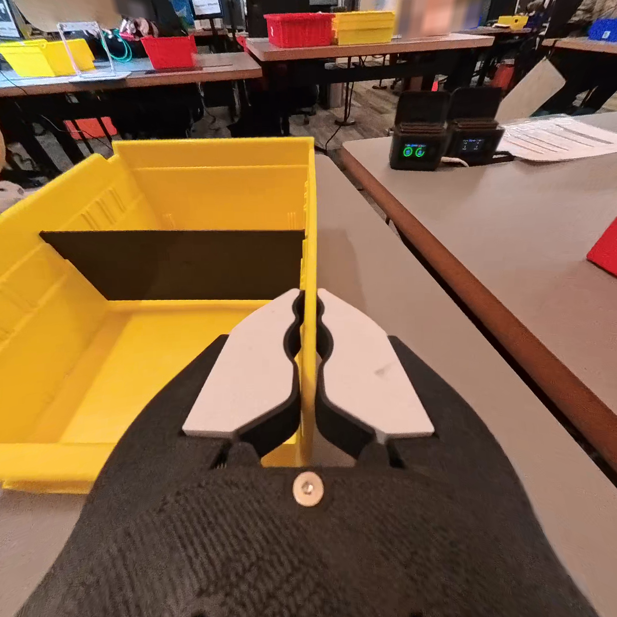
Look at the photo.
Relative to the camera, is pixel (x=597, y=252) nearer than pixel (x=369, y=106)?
yes
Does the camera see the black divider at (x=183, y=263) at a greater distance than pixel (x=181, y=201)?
no
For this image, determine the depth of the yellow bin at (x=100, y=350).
224 millimetres
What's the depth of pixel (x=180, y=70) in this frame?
1183 millimetres
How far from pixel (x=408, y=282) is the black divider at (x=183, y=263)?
217 millimetres
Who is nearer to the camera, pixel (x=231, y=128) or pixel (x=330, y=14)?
pixel (x=330, y=14)
